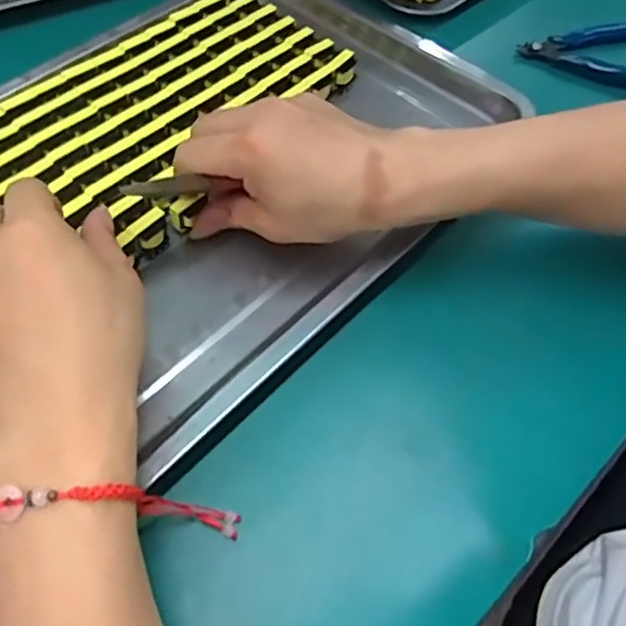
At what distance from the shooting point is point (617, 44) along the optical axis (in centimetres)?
50.6

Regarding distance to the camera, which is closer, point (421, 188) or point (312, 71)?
point (421, 188)

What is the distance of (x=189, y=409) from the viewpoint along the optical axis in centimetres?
33.2

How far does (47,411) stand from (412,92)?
1.165 feet

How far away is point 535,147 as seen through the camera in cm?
32.5

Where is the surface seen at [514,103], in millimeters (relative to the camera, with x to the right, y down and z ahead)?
(140, -147, 439)

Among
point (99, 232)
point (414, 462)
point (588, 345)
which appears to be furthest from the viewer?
point (588, 345)

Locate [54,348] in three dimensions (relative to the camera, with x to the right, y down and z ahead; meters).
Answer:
(-0.100, 0.014, 0.239)

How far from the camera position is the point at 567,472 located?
1.129 ft

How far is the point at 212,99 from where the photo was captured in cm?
42.3

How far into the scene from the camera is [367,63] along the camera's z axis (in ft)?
1.579

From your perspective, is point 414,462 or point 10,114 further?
point 10,114

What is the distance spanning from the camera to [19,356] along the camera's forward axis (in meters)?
0.241

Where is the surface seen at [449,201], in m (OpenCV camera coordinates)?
(0.069, -0.058, 0.326)

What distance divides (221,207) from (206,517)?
16.7cm

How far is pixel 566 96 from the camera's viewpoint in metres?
0.495

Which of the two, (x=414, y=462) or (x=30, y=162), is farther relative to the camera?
(x=30, y=162)

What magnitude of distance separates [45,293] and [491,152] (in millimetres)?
227

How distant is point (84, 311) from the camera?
0.250 m

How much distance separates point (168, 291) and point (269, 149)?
11.0cm

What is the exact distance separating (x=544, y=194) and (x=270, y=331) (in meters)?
0.163

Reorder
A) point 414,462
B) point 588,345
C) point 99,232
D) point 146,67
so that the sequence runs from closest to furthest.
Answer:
point 99,232 < point 414,462 < point 588,345 < point 146,67

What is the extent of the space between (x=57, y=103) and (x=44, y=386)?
0.832 ft
